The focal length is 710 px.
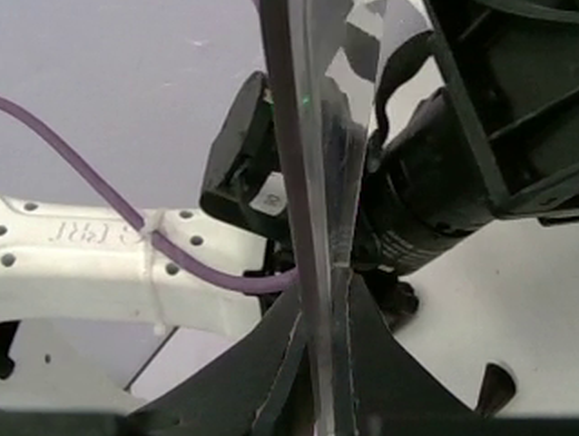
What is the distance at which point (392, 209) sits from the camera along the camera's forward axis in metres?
0.309

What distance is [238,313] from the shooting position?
375 millimetres

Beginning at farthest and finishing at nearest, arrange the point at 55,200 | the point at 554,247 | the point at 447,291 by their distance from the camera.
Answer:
the point at 55,200 → the point at 447,291 → the point at 554,247

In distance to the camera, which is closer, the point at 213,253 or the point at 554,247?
the point at 213,253

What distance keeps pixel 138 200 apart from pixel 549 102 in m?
0.724

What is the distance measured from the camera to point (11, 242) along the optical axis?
0.383m

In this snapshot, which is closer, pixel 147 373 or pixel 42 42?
pixel 42 42

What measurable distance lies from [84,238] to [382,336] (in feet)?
1.000

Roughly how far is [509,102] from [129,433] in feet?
0.672

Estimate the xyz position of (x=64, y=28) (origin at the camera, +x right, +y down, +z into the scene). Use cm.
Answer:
(-23.2, -19.7, 75.9)

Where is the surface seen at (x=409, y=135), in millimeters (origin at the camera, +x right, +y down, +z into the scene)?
(52, -35, 301)

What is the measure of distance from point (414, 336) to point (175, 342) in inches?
18.16

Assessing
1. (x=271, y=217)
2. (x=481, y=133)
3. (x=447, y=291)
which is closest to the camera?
(x=481, y=133)

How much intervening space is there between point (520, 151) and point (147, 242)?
0.220 m

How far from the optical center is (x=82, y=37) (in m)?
0.767

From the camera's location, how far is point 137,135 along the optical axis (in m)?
0.837

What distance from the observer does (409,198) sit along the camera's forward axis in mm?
299

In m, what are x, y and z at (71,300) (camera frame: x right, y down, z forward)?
(-0.114, 0.043, 0.388)

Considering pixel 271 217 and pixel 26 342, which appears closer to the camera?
pixel 271 217

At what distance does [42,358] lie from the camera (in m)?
0.500

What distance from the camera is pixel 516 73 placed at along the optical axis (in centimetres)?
21.8

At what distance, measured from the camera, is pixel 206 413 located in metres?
0.076

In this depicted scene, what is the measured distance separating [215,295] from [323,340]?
0.272 metres
